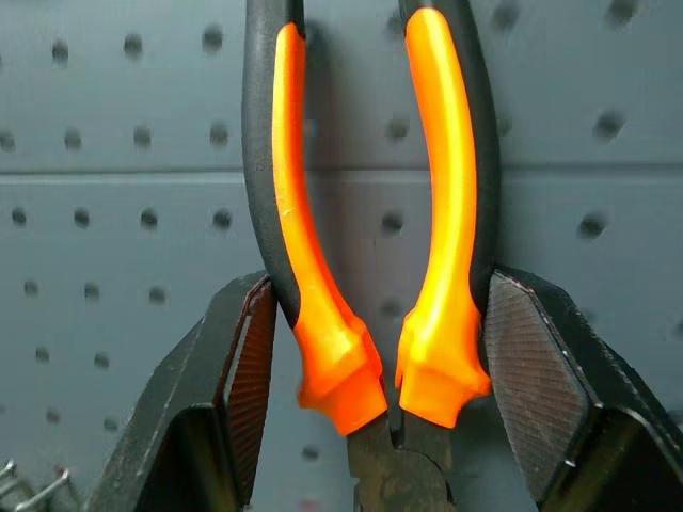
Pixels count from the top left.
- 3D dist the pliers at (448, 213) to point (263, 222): 0.038 m.
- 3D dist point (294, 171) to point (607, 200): 0.077 m.
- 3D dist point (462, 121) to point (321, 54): 0.044 m.
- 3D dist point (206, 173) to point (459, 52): 0.075 m.
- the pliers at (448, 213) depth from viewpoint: 0.084 m.
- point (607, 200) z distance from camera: 0.101 m.
